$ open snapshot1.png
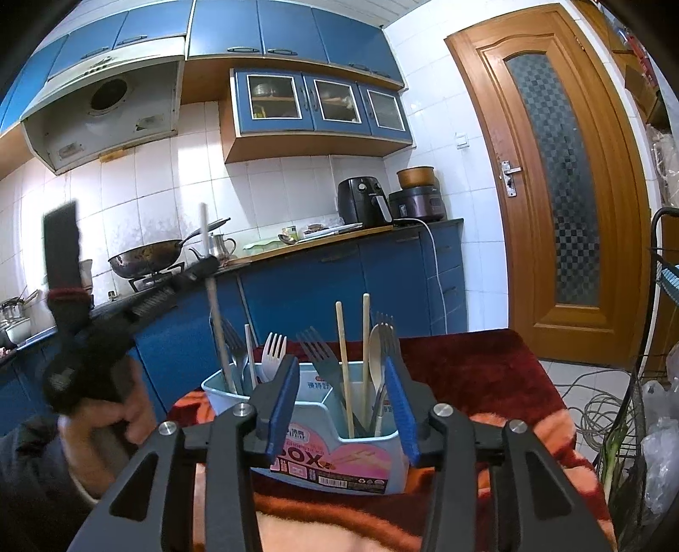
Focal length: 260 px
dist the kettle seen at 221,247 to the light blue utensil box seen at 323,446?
1093 mm.

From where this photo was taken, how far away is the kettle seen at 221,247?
1077 mm.

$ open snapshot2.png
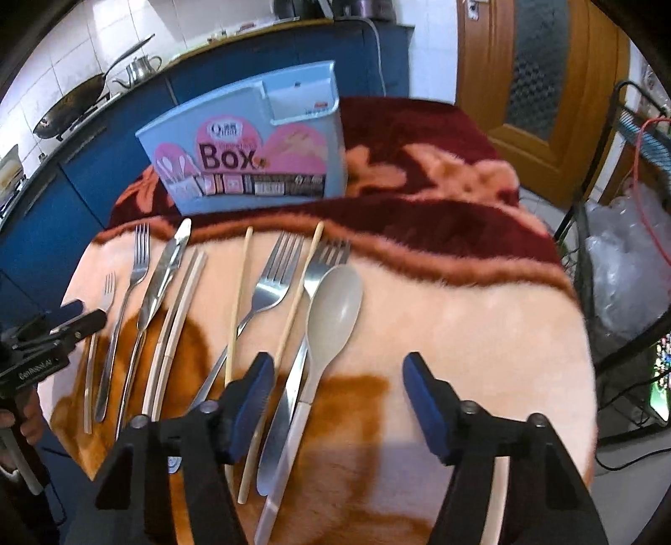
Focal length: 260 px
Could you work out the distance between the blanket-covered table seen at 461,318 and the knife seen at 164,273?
227 mm.

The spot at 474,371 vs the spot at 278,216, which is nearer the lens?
The spot at 474,371.

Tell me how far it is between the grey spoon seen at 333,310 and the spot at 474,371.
87 mm.

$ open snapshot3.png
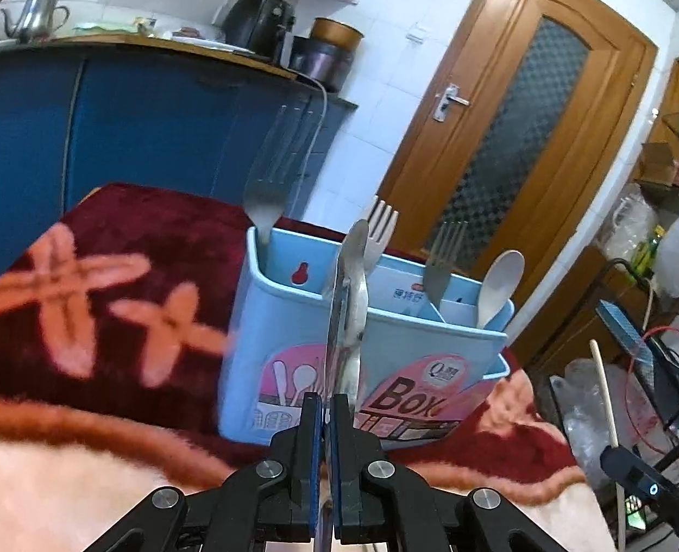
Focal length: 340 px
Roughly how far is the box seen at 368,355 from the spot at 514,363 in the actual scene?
332 mm.

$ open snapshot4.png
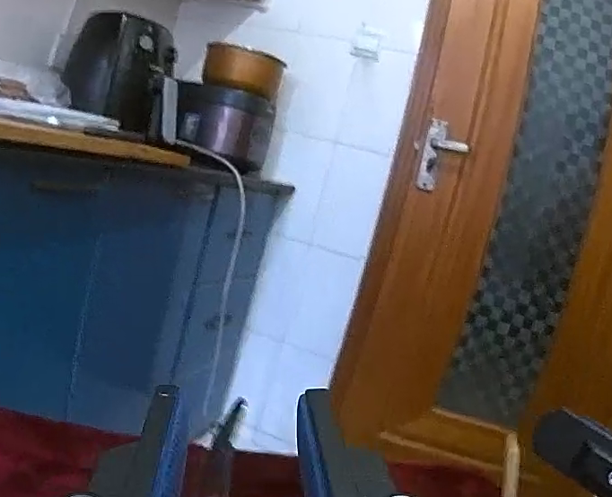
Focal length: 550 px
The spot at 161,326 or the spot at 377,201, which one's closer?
The spot at 161,326.

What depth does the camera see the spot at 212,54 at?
1392 mm.

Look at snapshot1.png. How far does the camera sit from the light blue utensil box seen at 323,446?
178 mm.

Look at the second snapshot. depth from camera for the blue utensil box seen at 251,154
175 mm.

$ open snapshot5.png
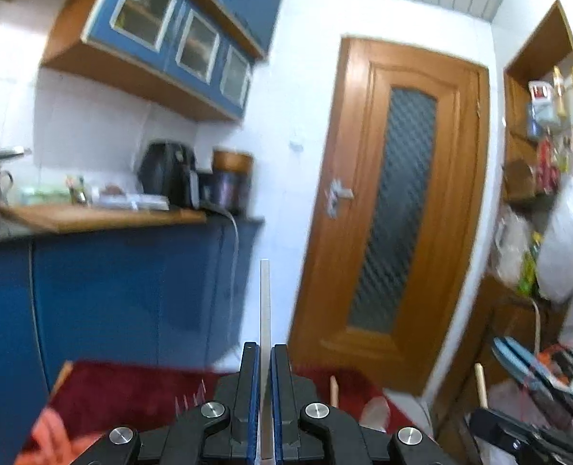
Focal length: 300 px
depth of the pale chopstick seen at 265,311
125 mm.

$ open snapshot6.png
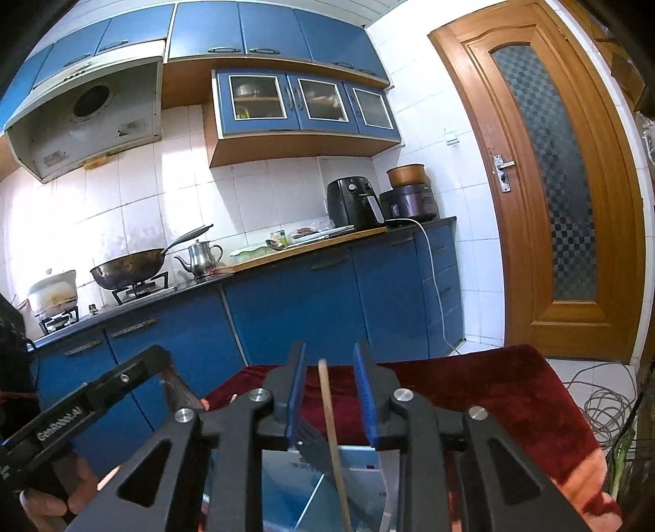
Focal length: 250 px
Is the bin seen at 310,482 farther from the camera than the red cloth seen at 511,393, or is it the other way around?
The red cloth.

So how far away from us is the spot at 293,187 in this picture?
1301 mm.

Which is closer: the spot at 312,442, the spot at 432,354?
The spot at 312,442.

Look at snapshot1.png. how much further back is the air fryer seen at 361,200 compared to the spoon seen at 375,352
1002 mm.

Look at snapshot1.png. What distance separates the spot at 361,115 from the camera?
1175 mm.

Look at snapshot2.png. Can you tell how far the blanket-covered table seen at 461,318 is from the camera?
138 mm.

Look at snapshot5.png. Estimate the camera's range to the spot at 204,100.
1242 mm.

